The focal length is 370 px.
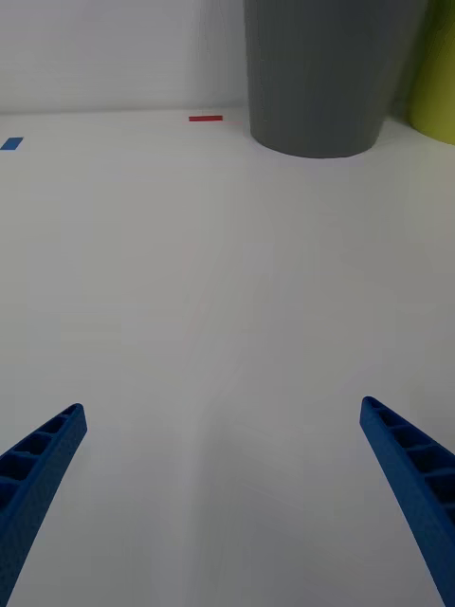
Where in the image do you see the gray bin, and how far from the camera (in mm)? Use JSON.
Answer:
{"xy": [321, 77], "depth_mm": 356}

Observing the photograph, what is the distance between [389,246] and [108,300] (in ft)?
0.73

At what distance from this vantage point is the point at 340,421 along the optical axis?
0.639ft

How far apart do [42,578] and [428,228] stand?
13.69 inches

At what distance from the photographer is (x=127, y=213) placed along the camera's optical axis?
339 millimetres

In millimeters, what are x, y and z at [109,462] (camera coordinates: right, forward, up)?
(-57, 181, -77)

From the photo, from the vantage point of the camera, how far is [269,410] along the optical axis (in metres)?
0.20

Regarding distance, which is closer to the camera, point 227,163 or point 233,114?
point 227,163

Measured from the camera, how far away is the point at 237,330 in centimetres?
23.9

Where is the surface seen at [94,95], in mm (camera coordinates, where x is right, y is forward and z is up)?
(-183, 511, 291)

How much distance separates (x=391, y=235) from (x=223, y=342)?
0.18 m

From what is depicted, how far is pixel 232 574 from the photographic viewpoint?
0.15 metres

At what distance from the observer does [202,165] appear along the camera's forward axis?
40.6 centimetres

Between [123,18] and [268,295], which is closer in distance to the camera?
[268,295]

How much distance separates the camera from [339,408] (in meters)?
0.20

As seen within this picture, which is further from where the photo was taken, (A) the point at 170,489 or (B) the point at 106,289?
(B) the point at 106,289

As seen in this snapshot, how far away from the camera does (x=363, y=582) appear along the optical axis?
0.15m

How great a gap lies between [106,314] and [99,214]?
0.13 m
